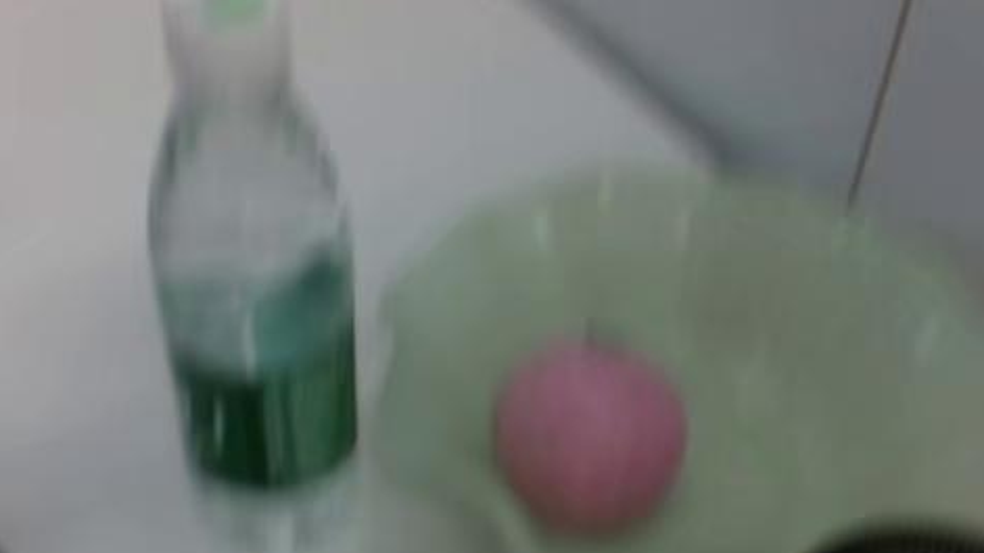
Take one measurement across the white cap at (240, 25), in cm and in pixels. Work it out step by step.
Real size ≈ 3.0 cm
Opposite edges: (167, 30), (288, 23)
Size in pixels = √((288 - 167)² + (30 - 23)²) = 121 px
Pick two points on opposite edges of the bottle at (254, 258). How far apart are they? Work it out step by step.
Real size ≈ 5.7 cm
Opposite edges: (155, 274), (349, 244)
Size in pixels = √((349 - 155)² + (274 - 244)²) = 196 px
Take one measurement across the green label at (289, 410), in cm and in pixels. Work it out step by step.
Real size ≈ 5.4 cm
Opposite edges: (186, 432), (354, 397)
Size in pixels = √((354 - 186)² + (432 - 397)²) = 172 px
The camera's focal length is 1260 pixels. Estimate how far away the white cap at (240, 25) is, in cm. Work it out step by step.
Distance from the camera = focal length · real size / size in pixels = 1260 · 3.0 / 121 = 31.2 cm
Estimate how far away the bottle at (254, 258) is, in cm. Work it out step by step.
Distance from the camera = focal length · real size / size in pixels = 1260 · 5.7 / 196 = 36.6 cm
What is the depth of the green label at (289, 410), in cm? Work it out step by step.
Distance from the camera = focal length · real size / size in pixels = 1260 · 5.4 / 172 = 39.6 cm
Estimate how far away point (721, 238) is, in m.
0.495
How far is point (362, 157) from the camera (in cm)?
60.1
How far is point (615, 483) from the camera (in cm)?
41.2
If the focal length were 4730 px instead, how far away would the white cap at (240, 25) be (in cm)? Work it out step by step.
Distance from the camera = focal length · real size / size in pixels = 4730 · 3.0 / 121 = 117.3 cm
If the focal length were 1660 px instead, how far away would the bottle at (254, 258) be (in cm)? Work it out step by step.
Distance from the camera = focal length · real size / size in pixels = 1660 · 5.7 / 196 = 48.3 cm
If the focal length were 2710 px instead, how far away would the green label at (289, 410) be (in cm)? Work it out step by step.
Distance from the camera = focal length · real size / size in pixels = 2710 · 5.4 / 172 = 85.1 cm
